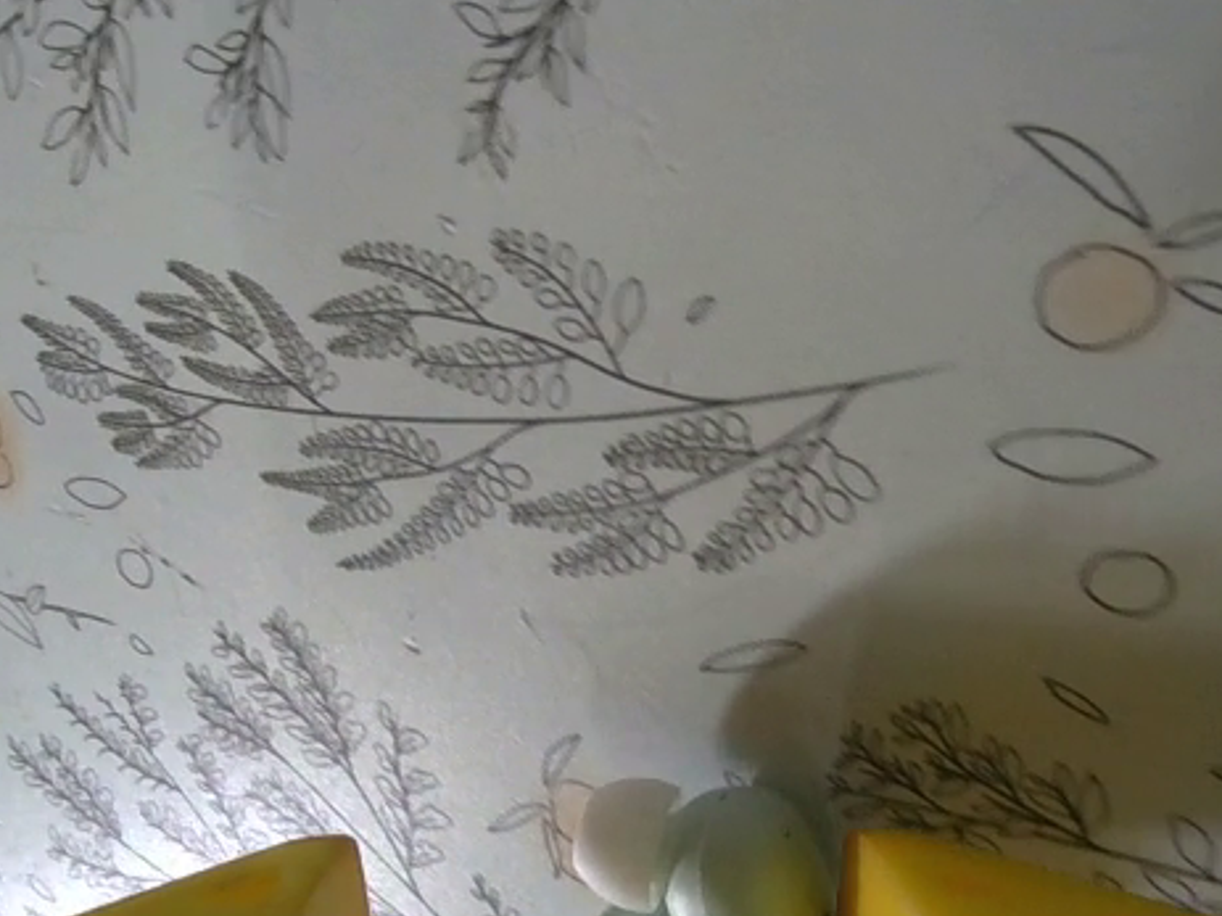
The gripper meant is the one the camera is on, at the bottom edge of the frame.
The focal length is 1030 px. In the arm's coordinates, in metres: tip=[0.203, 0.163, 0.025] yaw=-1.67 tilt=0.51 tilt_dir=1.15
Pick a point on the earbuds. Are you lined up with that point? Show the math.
Earbuds: pixel (729, 914)
Where the gripper would land: (637, 841)
Gap right in the picture ≈ 0.010 m
Gap up in the picture ≈ -0.003 m
Picture right, in the arm's axes = (cos(yaw), sin(yaw)) = (cos(-1.67), sin(-1.67)) = (-0.099, -0.995)
Picture up, in the arm's axes = (-sin(yaw), cos(yaw)) = (0.995, -0.099)
Move = gap right × picture right + gap up × picture up = 0.010 × (-0.099, -0.995) + (-0.003) × (0.995, -0.099) = (-0.004, -0.010) m
Target = tip + move = (0.203, 0.163) + (-0.004, -0.010) = (0.199, 0.153) m
Length of the move = √((-0.004)² + (-0.010)²) = 0.011 m
Lined up (within 0.02 m)? 0.011 < 0.02, so yes
